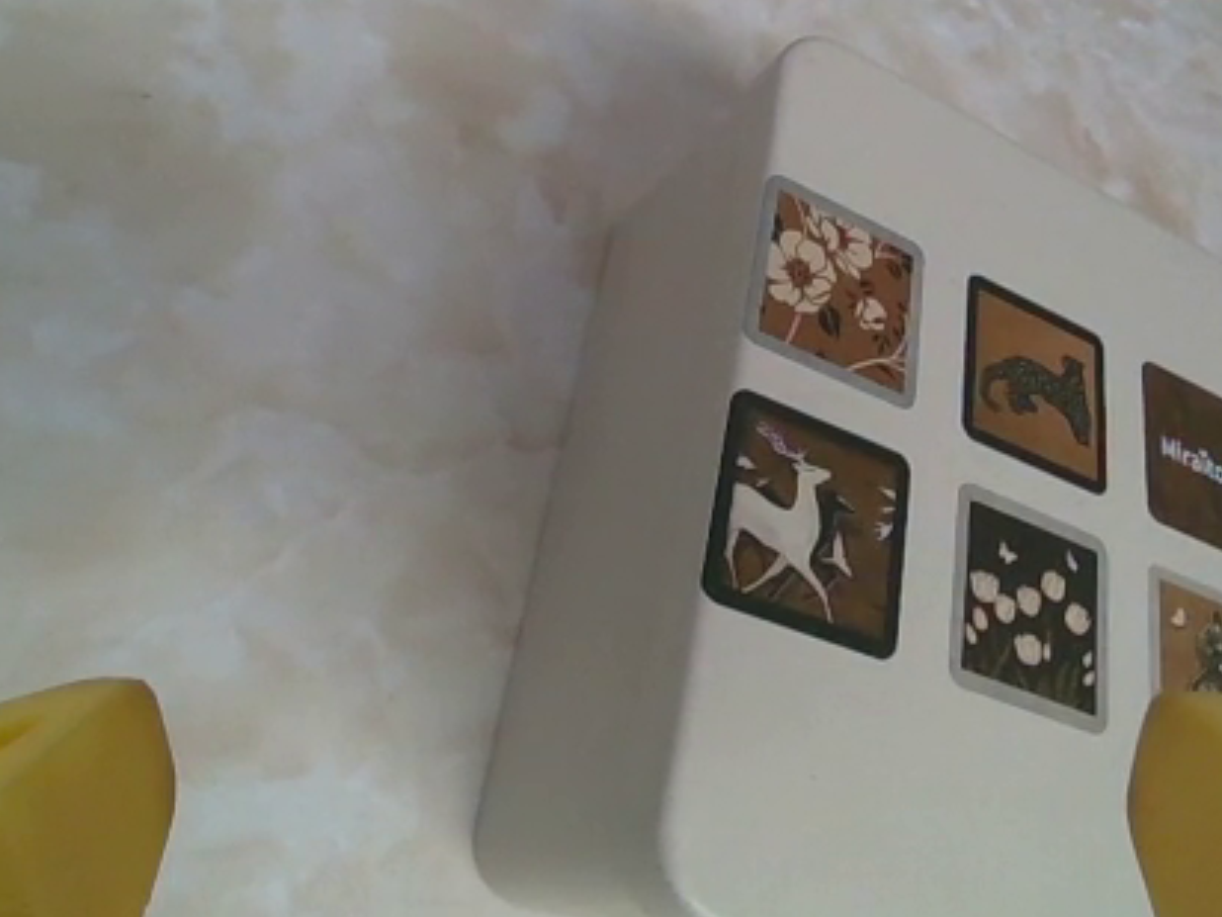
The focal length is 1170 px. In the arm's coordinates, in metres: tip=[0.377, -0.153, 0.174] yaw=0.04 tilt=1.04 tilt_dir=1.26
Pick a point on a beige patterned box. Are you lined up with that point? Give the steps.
Beige patterned box: pixel (900, 787)
Going straight down, the gripper lands at: (221, 850)
Offset right in the image ≈ 0.089 m
Offset up in the image ≈ 0.008 m
Image right, in the arm's axes = (cos(yaw), sin(yaw)) = (cos(0.04), sin(0.04)) = (0.999, 0.040)
Image up, in the arm's axes = (-sin(yaw), cos(yaw)) = (-0.040, 0.999)
Move = offset right * image right + offset up * image up = 0.089 * (0.999, 0.040) + 0.008 * (-0.040, 0.999) = (0.089, 0.012) m
Target = tip + move = (0.377, -0.153) + (0.089, 0.012) = (0.466, -0.141) m
Length of the move = sqrt(0.089^2 + 0.012^2) = 0.090 m
Lined up (within 0.02 m)? 0.090 >= 0.02, so no
